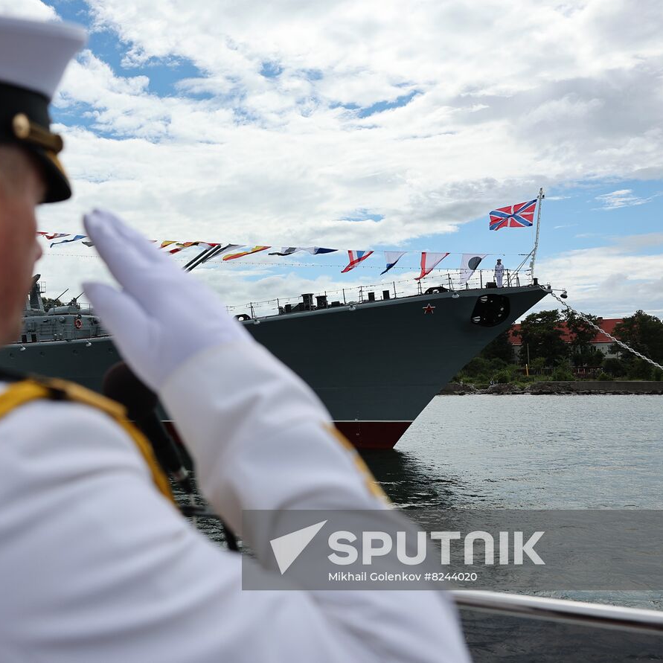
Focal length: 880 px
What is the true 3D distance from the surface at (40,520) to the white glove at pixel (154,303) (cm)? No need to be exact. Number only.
24
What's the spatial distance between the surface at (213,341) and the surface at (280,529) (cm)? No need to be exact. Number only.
14
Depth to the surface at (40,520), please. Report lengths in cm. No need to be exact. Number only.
49
